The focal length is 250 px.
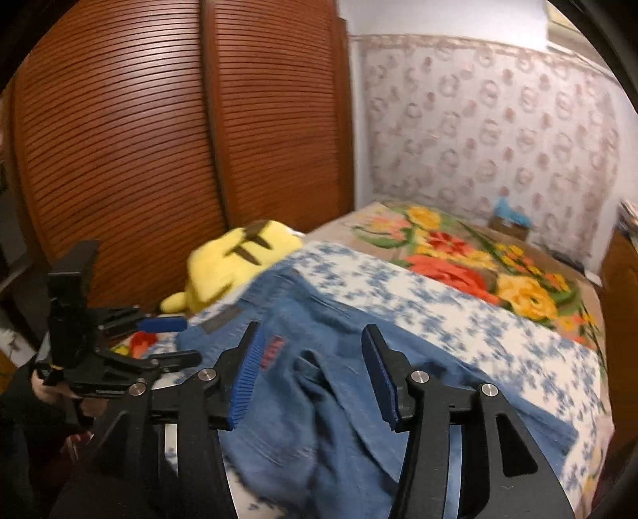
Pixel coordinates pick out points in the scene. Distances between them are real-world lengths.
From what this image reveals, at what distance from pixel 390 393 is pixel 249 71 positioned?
3.312 ft

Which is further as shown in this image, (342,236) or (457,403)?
(342,236)

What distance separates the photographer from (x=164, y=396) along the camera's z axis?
2.73 inches

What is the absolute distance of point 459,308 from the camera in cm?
35.1

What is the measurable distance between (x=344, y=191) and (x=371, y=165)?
3.315 ft

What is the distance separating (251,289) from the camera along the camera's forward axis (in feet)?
1.319

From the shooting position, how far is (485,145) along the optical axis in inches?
53.77

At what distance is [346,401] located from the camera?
227mm

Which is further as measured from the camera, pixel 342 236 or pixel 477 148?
pixel 477 148

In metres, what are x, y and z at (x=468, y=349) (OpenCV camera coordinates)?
(0.223, 0.121, 0.285)

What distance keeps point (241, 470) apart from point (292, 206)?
105.0cm

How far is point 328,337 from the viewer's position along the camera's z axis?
303mm

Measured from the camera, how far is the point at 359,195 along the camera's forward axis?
2440mm

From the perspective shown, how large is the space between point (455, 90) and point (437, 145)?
51.6cm

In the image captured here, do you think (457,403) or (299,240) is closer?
(457,403)

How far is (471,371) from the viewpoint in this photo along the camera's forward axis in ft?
0.781

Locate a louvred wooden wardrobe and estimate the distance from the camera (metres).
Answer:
(159,132), 0.593 metres

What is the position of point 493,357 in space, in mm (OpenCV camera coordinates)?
(260, 132, 263)
